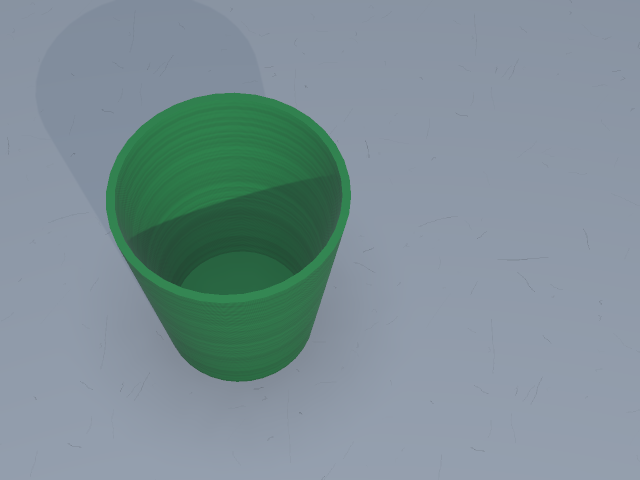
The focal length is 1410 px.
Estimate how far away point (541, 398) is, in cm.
55.3
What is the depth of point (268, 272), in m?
0.575
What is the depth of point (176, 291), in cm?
46.9
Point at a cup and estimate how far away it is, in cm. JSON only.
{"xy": [231, 227], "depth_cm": 56.7}
